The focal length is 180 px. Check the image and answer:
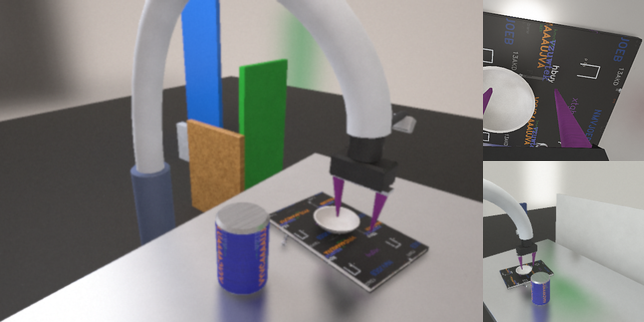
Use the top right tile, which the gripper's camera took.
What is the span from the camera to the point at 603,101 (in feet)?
0.665

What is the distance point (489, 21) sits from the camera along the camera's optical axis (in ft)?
0.490

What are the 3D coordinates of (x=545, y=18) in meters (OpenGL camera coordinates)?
(-0.017, 0.058, -0.164)

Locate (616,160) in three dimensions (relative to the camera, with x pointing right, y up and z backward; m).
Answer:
(0.073, -0.112, -0.263)

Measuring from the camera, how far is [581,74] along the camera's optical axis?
0.184 m

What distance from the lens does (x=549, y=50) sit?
0.169 metres

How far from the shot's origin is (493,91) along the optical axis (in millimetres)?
177

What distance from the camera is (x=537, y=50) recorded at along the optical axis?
0.167 meters

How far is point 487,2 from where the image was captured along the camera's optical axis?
151mm

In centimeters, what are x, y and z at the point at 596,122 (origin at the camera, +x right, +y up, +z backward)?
(3.8, -5.0, -21.6)

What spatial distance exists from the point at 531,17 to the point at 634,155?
0.748 ft

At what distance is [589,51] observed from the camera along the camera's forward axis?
17.4 centimetres

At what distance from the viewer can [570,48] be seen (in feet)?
0.560
